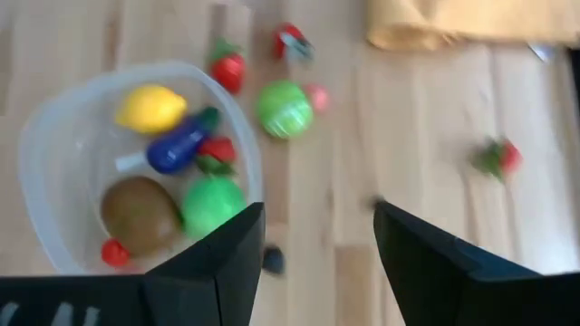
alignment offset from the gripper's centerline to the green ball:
left: 21 mm and up: 12 mm
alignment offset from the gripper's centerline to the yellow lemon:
left: 132 mm and up: 14 mm
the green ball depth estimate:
254 mm
